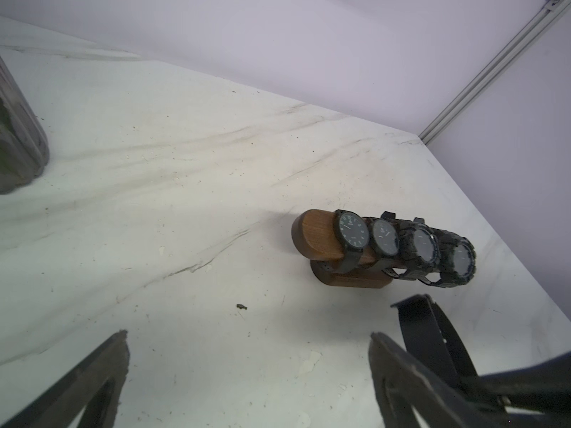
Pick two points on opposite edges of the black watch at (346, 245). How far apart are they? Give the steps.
Real size ≈ 6.3 cm
Edge pixels: (340, 272), (355, 213)
Apparent size = √((355 - 340)² + (272 - 213)²) = 61 px
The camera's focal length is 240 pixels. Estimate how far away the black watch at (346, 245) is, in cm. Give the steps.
Depth = focal length · real size / apparent size = 240 · 6.3 / 61 = 24.8 cm
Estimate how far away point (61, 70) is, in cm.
38.6
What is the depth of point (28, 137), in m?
0.24
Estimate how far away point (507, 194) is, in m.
0.61
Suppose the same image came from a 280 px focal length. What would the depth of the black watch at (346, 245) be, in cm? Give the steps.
Depth = focal length · real size / apparent size = 280 · 6.3 / 61 = 28.9 cm
